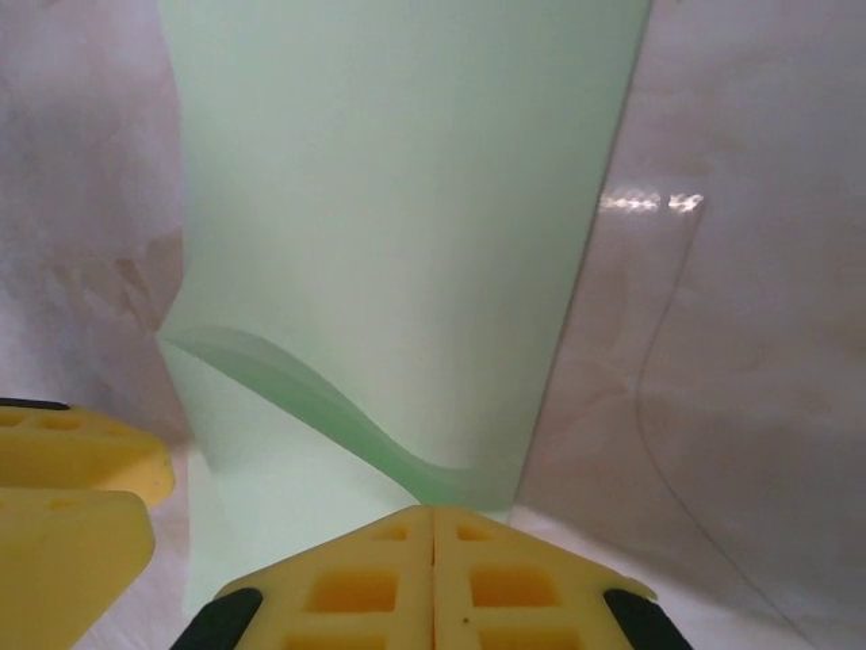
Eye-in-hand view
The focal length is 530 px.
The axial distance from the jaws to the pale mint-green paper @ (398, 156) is 3.1 cm.
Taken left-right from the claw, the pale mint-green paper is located 0.7 cm to the left.
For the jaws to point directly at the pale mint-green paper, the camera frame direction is up.
